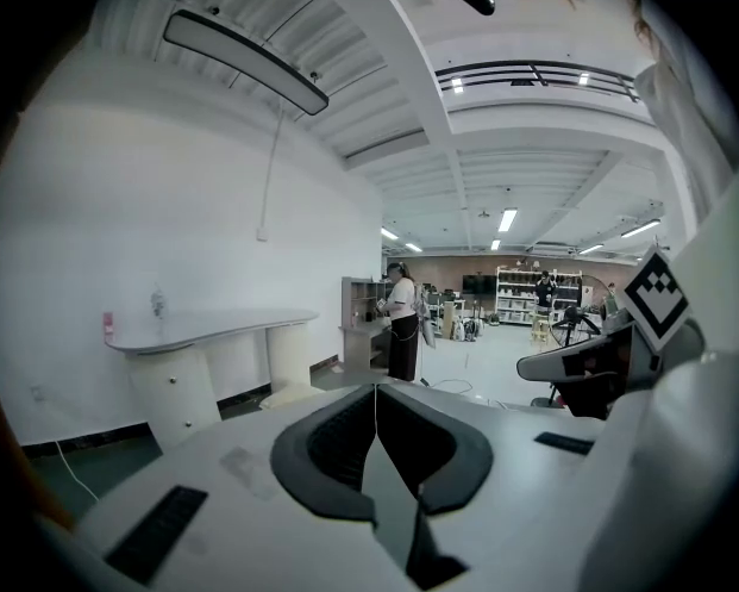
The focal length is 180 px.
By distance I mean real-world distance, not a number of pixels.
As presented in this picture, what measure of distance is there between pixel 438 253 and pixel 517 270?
2.347m

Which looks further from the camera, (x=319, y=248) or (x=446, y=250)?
(x=446, y=250)

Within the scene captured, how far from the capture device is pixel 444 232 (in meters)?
4.390

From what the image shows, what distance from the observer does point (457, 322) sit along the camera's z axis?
3719 mm

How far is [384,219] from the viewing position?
4072 mm

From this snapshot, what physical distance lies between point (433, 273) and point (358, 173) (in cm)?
358.6

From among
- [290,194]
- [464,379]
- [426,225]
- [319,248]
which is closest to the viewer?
[290,194]

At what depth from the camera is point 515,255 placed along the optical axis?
418.4 centimetres

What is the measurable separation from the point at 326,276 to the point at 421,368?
1793 millimetres

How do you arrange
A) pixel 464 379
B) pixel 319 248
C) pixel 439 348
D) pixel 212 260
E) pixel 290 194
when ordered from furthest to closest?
pixel 439 348, pixel 464 379, pixel 319 248, pixel 290 194, pixel 212 260

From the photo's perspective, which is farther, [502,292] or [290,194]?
[502,292]

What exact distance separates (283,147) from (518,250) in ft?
19.071

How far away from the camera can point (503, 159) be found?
1.526 m

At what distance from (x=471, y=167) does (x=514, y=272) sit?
3827mm

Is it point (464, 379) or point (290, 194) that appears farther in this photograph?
point (464, 379)

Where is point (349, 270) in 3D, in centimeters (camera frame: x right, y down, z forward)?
(-24.9, -30.9, 219.1)

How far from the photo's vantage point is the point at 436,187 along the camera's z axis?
8.121 ft

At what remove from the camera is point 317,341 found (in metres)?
1.792

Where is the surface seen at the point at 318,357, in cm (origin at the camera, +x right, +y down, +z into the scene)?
(-54.3, 65.8, 181.5)

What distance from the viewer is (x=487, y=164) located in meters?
1.726

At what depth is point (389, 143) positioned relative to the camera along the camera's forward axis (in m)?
1.590

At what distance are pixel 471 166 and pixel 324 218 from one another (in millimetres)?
1970

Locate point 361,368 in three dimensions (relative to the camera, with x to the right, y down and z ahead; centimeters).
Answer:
(-9.3, 80.5, 190.6)
